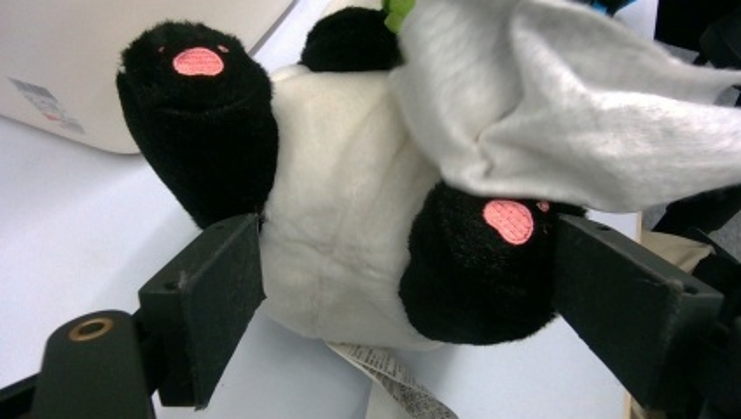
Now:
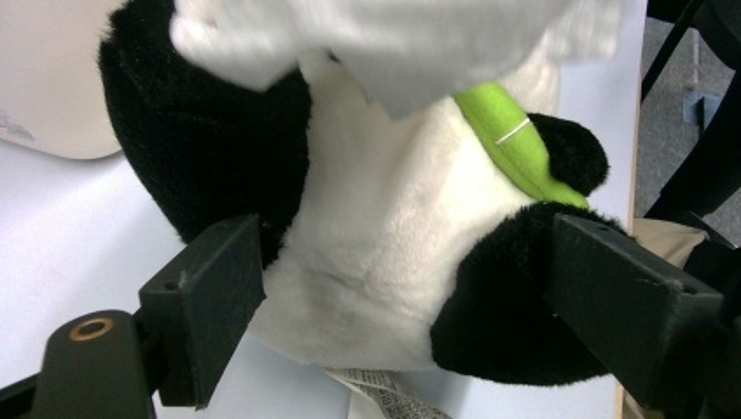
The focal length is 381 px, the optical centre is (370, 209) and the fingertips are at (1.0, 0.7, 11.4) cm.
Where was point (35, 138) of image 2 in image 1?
[86, 132]
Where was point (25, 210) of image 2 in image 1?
[71, 198]
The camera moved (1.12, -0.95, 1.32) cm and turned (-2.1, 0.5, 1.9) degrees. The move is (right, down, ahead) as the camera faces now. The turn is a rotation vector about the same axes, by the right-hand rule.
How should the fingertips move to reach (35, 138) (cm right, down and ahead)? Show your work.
Match in image 1: (86, 132)
Lens distortion: small
Corrected for the turn = (86, 132) rotated by (2.1, -0.5, -1.9) degrees = (76, 126)
Shift in x = 76 - 35 = 41 px
Pixels from centre = 76 - 370 = -294 px
Depth = (focal length * move right - pixels from centre * move ahead) / shift = (381 * 1.12 - (-294) * 1.32) / 41 = (426.72 - (-388.08)) / 41 = 814.8 / 41 = 19.9 cm
Right of the camera: about -17.7 cm
Down from the camera: about -3.8 cm
From the fingertips = (right, down, depth) - fingertips = (-17.7, -3.8, 19.9) - (1.0, 0.7, 11.4) = (-18.7, -4.5, 8.5) cm
Is that point where the fingertips would close? no
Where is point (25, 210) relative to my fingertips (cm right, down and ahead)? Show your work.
Match in image 1: (71, 198)
Lens distortion: small
Corrected for the turn = (71, 198) rotated by (2.1, -0.5, -1.9) degrees = (65, 194)
Shift in x = 65 - 25 = 40 px
Pixels from centre = 65 - 370 = -305 px
Depth = (focal length * move right - pixels from centre * move ahead) / shift = (381 * 1.12 - (-305) * 1.32) / 40 = (426.72 - (-402.6)) / 40 = 829.32 / 40 = 20.7 cm
Right of the camera: about -19.0 cm
Down from the camera: about 0.0 cm
From the fingertips = (right, down, depth) - fingertips = (-19.0, 0.0, 20.7) - (1.0, 0.7, 11.4) = (-20.0, -0.7, 9.3) cm
Is that point where the fingertips would close? no
